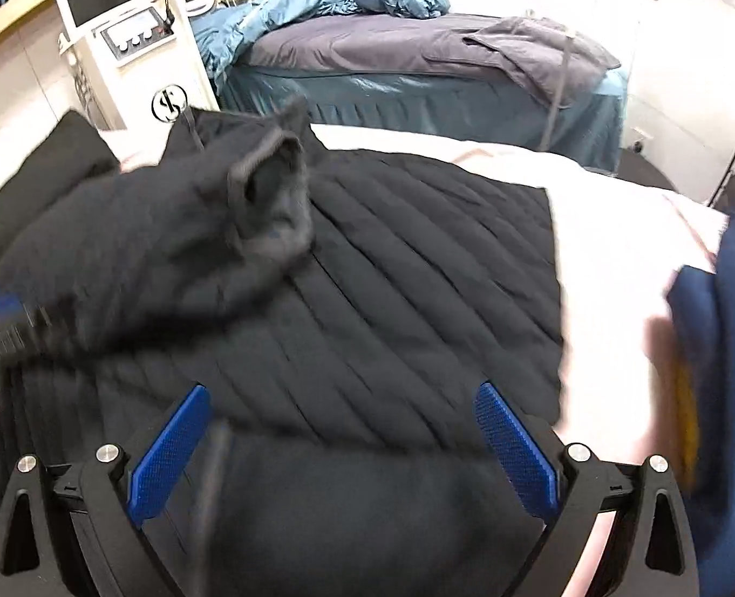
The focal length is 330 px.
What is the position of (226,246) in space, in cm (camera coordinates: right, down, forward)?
(-8.3, -3.0, 18.2)

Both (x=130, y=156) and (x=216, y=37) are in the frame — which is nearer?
(x=130, y=156)

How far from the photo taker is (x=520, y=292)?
7.39 inches

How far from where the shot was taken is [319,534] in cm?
13.7

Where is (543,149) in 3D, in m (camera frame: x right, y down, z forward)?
(0.397, -0.322, 0.606)

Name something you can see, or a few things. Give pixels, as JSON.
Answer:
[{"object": "navy garment", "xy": [731, 349]}]

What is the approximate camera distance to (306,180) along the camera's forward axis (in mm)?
209

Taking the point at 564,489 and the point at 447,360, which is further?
the point at 447,360

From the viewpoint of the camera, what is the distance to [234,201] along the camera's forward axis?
0.17 m

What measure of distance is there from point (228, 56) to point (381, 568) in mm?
1450

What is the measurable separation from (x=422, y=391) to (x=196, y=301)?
13.8cm

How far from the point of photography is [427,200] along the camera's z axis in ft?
0.69

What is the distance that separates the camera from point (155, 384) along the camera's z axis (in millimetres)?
177

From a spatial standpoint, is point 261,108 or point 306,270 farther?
point 261,108

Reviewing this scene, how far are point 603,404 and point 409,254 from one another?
0.18 m

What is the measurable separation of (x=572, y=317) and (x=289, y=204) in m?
0.23

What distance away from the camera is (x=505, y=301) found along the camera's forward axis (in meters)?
0.19

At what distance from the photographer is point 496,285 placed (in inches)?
7.46
